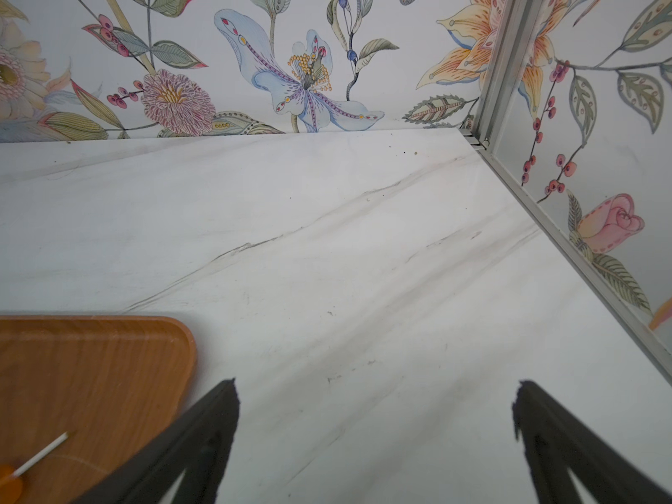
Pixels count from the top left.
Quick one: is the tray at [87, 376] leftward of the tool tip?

yes

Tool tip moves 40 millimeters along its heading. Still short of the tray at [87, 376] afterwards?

yes

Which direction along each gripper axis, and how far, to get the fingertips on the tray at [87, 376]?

left 174 millimeters, down 55 millimeters, forward 53 millimeters

